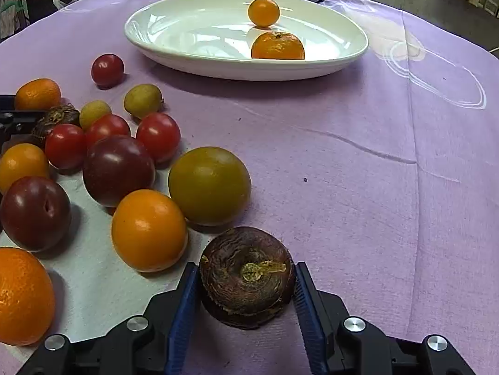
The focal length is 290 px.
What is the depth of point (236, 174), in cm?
12.8
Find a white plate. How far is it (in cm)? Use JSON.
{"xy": [205, 34], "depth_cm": 27.8}
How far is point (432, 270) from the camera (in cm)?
13.1
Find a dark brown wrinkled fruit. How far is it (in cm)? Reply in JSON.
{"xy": [246, 270], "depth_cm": 10.6}
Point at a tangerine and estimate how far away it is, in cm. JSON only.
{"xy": [12, 298], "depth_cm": 8.0}
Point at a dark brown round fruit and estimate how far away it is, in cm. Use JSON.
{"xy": [118, 165], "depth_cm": 12.6}
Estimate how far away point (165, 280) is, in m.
0.125
